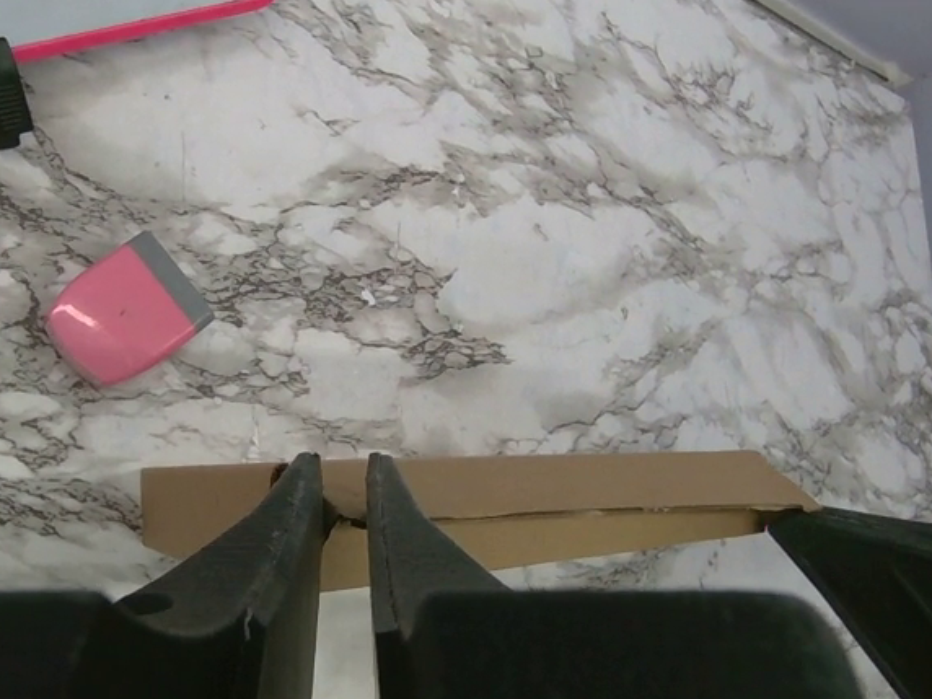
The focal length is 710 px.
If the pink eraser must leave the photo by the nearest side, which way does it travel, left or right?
left
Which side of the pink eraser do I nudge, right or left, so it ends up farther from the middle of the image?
right
